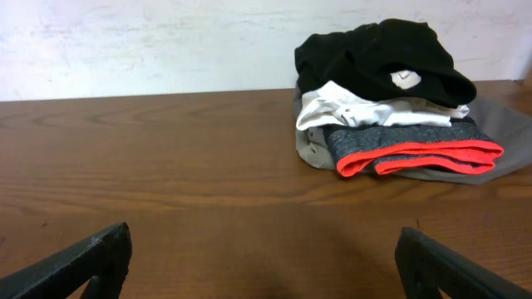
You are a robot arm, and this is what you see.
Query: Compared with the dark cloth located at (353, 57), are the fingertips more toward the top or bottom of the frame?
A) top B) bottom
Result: B
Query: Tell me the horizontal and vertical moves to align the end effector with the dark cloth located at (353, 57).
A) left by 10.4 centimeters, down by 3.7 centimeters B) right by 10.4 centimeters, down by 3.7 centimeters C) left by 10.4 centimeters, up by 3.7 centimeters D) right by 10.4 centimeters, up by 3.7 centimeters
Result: D
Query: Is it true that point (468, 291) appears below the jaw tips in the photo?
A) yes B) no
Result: A
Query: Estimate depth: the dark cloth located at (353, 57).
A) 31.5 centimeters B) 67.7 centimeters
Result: A
